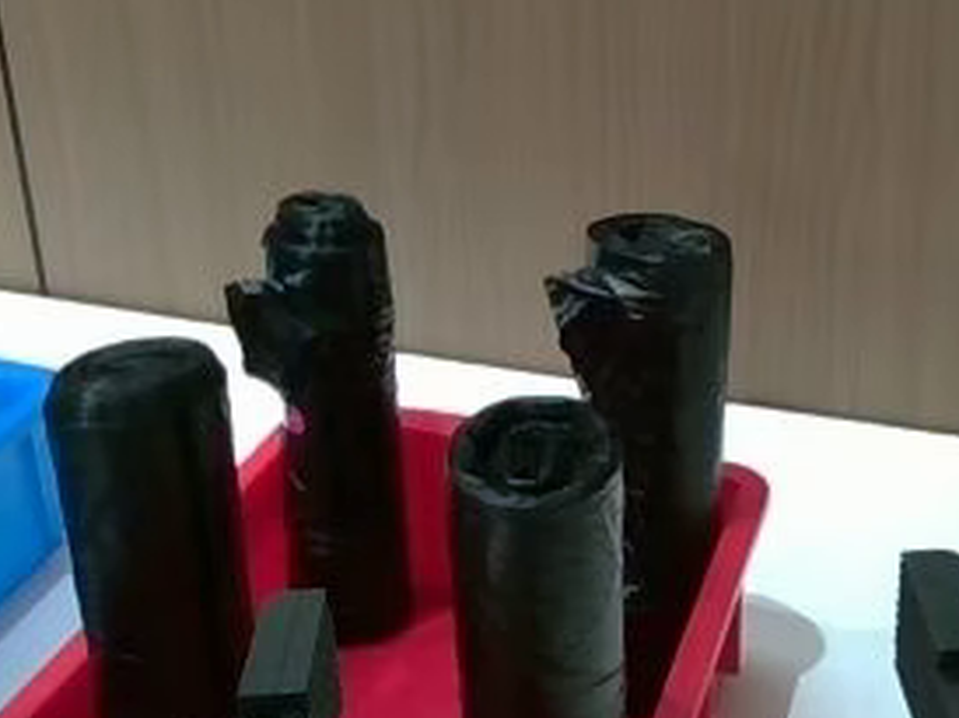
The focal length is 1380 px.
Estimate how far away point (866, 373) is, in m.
0.633
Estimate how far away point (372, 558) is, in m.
0.482
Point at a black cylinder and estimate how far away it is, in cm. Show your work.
Position in the image: (533, 460)
Edges: (460, 660), (621, 660)
Span in the image = 621 − 460 = 161 px
Actual span ≈ 3.8 cm
Depth = focal length × actual span ÷ span in the image = 1380 × 3.8 ÷ 161 = 32.6 cm
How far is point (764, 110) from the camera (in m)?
0.603
